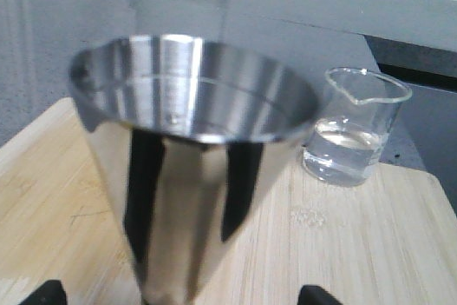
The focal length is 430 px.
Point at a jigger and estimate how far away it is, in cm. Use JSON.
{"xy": [194, 121], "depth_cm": 10.3}
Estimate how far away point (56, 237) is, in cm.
20.8
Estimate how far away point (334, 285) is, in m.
0.20
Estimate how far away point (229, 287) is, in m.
0.20
